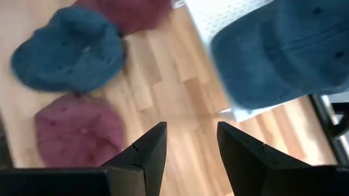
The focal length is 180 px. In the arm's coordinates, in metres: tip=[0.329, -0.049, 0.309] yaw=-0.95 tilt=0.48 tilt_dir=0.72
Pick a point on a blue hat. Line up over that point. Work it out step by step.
Blue hat: at (283, 49)
Going straight down, the gripper lands at: (189, 121)
Error right in the picture ~ 0.132 m
Error up in the picture ~ 0.104 m
Picture right, in the arm's axes = (cos(yaw), sin(yaw)) = (cos(-0.95), sin(-0.95)) = (0.582, -0.813)
Picture up, in the arm's axes = (-sin(yaw), cos(yaw)) = (0.813, 0.582)
Move = error right * picture right + error up * picture up = 0.132 * (0.582, -0.813) + 0.104 * (0.813, 0.582) = (0.161, -0.047) m
Target = tip + move = (0.329, -0.049) + (0.161, -0.047) = (0.490, -0.096) m
Length of the move = sqrt(0.161**2 + (-0.047)**2) = 0.168 m
Lined up already (within 0.02 m)? 0.168 >= 0.02, so no
